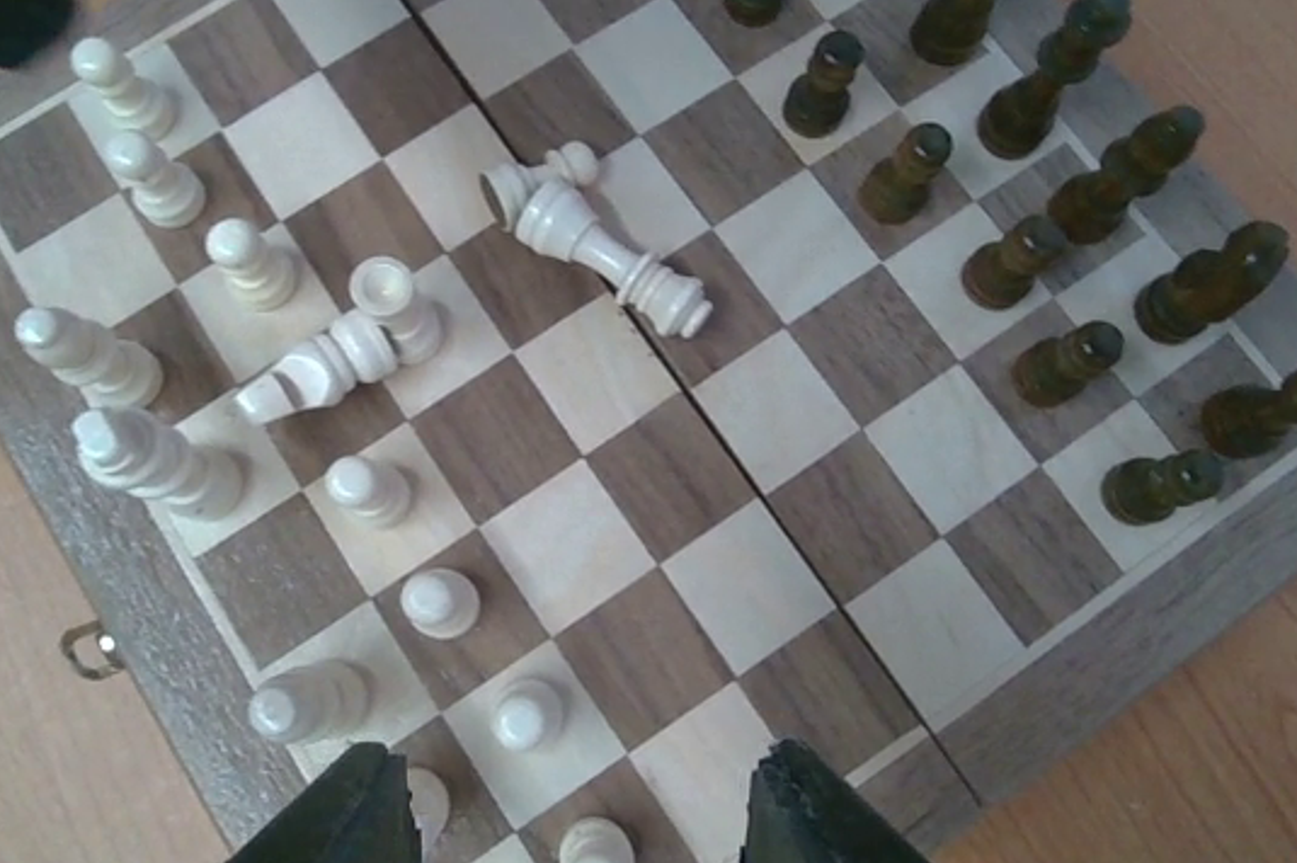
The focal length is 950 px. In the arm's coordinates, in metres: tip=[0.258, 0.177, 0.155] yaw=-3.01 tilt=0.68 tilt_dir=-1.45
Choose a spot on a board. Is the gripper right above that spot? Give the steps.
Board: at (672, 549)
Where the gripper would land: (575, 729)
Offset right in the picture ≈ 0.022 m
Offset up in the picture ≈ 0.040 m
Picture right, in the arm's axes = (cos(yaw), sin(yaw)) = (cos(-3.01), sin(-3.01)) = (-0.991, -0.131)
Picture up, in the arm's axes = (-sin(yaw), cos(yaw)) = (0.131, -0.991)
Move = offset right * picture right + offset up * picture up = 0.022 * (-0.991, -0.131) + 0.040 * (0.131, -0.991) = (-0.017, -0.043) m
Target = tip + move = (0.258, 0.177) + (-0.017, -0.043) = (0.241, 0.134) m
Length of the move = sqrt((-0.017)^2 + (-0.043)^2) = 0.046 m
Lined up (within 0.02 m)? 0.046 >= 0.02, so no
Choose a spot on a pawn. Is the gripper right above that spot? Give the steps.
Pawn: at (898, 185)
Where the gripper would land: (575, 729)
Offset right in the picture ≈ 0.075 m
Offset up in the picture ≈ 0.125 m
Picture right, in the arm's axes = (cos(yaw), sin(yaw)) = (cos(-3.01), sin(-3.01)) = (-0.991, -0.131)
Picture up, in the arm's axes = (-sin(yaw), cos(yaw)) = (0.131, -0.991)
Move = offset right * picture right + offset up * picture up = 0.075 * (-0.991, -0.131) + 0.125 * (0.131, -0.991) = (-0.058, -0.134) m
Target = tip + move = (0.258, 0.177) + (-0.058, -0.134) = (0.200, 0.043) m
Length of the move = sqrt((-0.058)^2 + (-0.134)^2) = 0.146 m
Lined up (within 0.02 m)? 0.146 >= 0.02, so no
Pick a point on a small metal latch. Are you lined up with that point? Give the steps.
Small metal latch: at (90, 633)
Where the gripper would land: (575, 729)
Offset right in the picture ≈ -0.117 m
Offset up in the picture ≈ 0.020 m
Picture right, in the arm's axes = (cos(yaw), sin(yaw)) = (cos(-3.01), sin(-3.01)) = (-0.991, -0.131)
Picture up, in the arm's axes = (-sin(yaw), cos(yaw)) = (0.131, -0.991)
Move = offset right * picture right + offset up * picture up = -0.117 * (-0.991, -0.131) + 0.020 * (0.131, -0.991) = (0.119, -0.004) m
Target = tip + move = (0.258, 0.177) + (0.119, -0.004) = (0.377, 0.173) m
Length of the move = sqrt(0.119^2 + (-0.004)^2) = 0.119 m
Lined up (within 0.02 m)? 0.119 >= 0.02, so no
